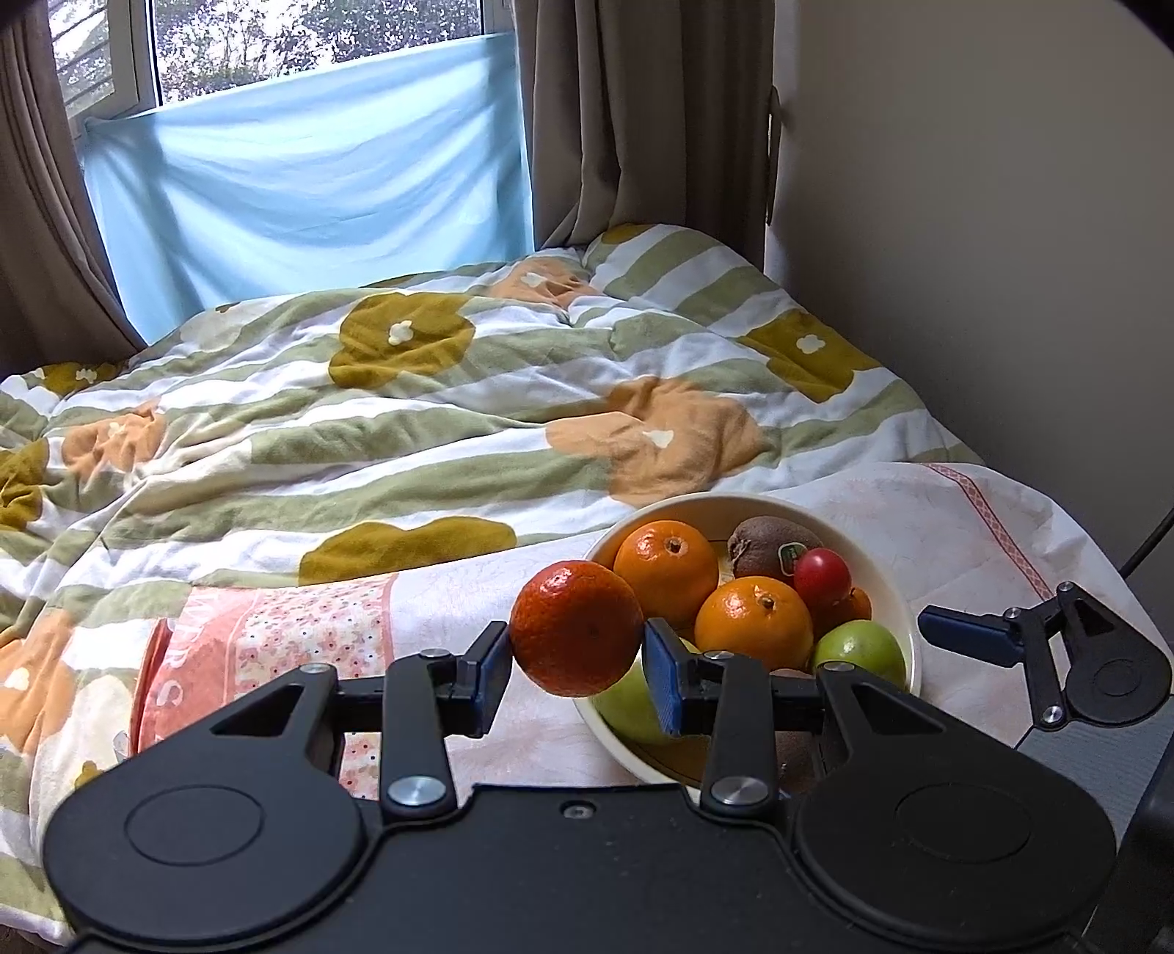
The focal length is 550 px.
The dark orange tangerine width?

35 mm

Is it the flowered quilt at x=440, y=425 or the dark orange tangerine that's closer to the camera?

the dark orange tangerine

